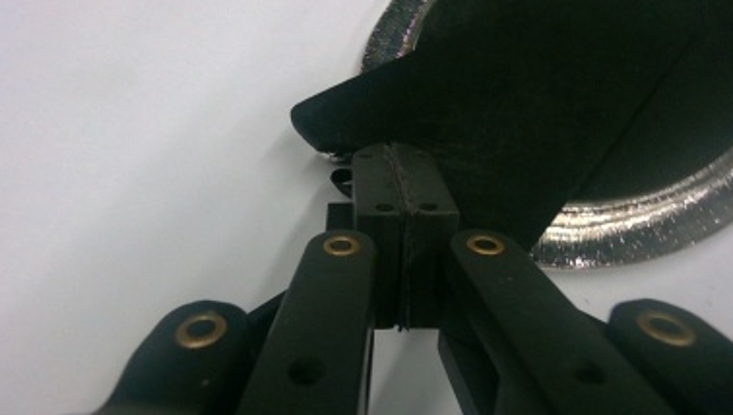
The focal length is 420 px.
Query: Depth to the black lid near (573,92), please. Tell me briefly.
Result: Along the camera's viewing axis, the black lid near (573,92) is 4.6 inches out.
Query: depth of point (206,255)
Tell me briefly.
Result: Looking through the camera, point (206,255) is about 4.2 inches away.
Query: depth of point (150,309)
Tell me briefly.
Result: Seen from the camera, point (150,309) lies at a depth of 4.0 inches.
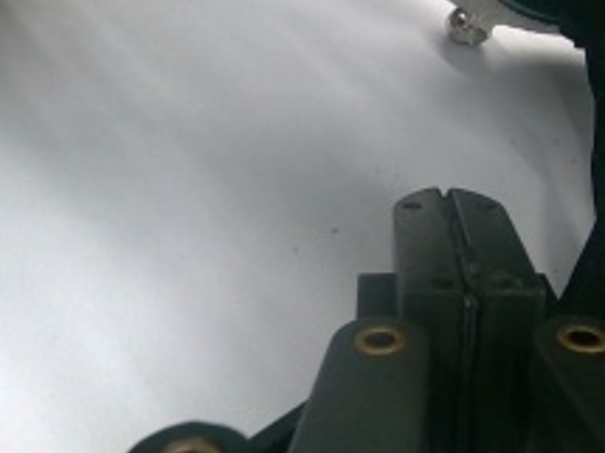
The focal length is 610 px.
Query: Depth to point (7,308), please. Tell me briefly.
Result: Along the camera's viewing axis, point (7,308) is 4.9 inches out.
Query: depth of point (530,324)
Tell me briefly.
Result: Looking through the camera, point (530,324) is about 2.8 inches away.
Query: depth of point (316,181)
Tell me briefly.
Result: Seen from the camera, point (316,181) lies at a depth of 5.5 inches.
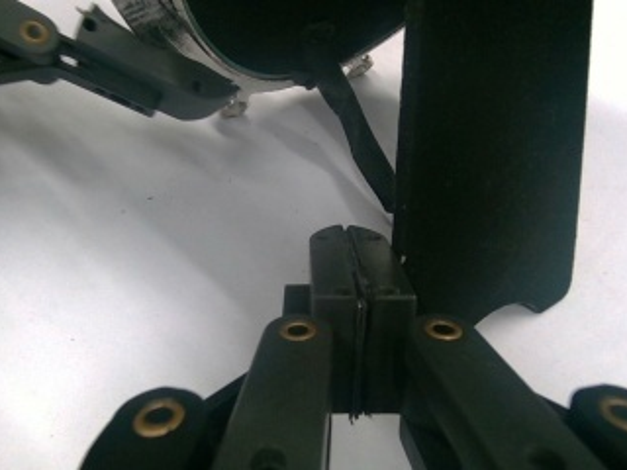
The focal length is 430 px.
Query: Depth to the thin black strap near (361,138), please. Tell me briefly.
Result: Along the camera's viewing axis, the thin black strap near (361,138) is 5.7 inches out.
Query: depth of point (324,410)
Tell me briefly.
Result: Looking through the camera, point (324,410) is about 2.1 inches away.
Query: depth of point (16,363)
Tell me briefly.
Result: Seen from the camera, point (16,363) lies at a depth of 4.4 inches.
